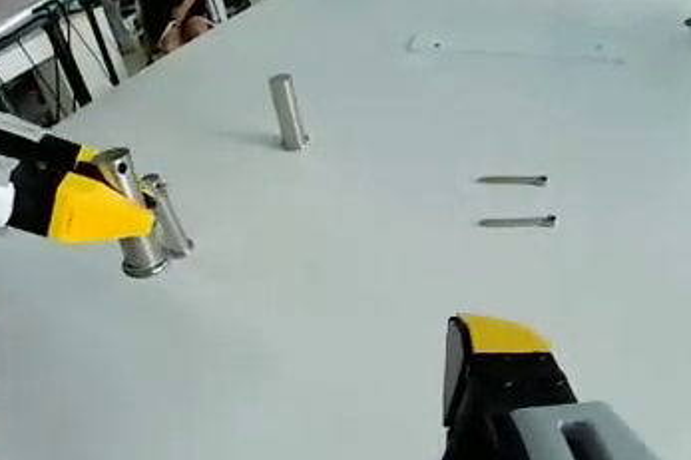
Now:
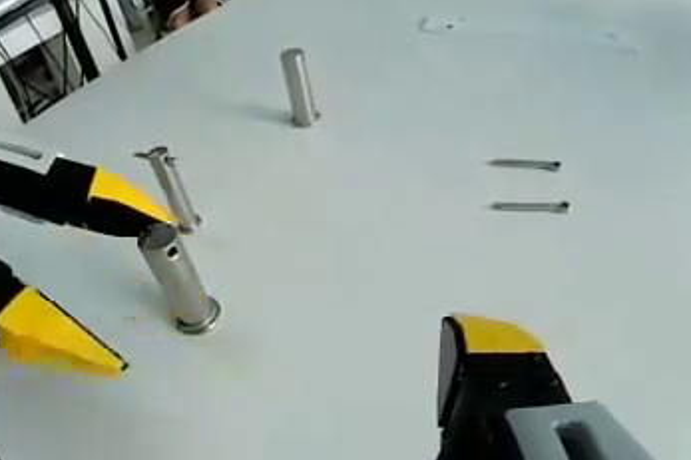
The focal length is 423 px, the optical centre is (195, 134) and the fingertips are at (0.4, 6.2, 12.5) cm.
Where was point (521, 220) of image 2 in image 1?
[509, 234]
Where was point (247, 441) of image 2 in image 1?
[242, 446]
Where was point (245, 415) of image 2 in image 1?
[240, 422]
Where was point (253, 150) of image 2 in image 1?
[244, 174]
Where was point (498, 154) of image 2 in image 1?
[485, 171]
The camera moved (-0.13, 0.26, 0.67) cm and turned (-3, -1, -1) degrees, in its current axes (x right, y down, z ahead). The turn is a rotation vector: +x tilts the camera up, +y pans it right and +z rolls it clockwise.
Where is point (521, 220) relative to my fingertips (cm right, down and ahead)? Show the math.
Match in image 1: (509, 234)
Lens distortion: too large to triangulate
Estimated depth ≈ 18.8 cm
Right of the camera ≈ 18.9 cm
Down from the camera ≈ 5.0 cm
From the fingertips = (right, down, depth) − fingertips = (18.9, 5.0, 18.8) − (0.4, 6.2, 12.5) = (18.5, -1.2, 6.3) cm
If I closed now, would that point be between the fingertips? no
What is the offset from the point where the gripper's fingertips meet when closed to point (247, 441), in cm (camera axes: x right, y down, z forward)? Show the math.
Match in image 1: (242, 446)
Lens distortion: too large to triangulate
Estimated depth ≈ 14.5 cm
Right of the camera ≈ 2.2 cm
Down from the camera ≈ 13.1 cm
From the fingertips = (right, down, depth) − fingertips = (2.2, 13.1, 14.5) − (0.4, 6.2, 12.5) = (1.8, 6.9, 2.0) cm
If I closed now, would that point be between the fingertips? no
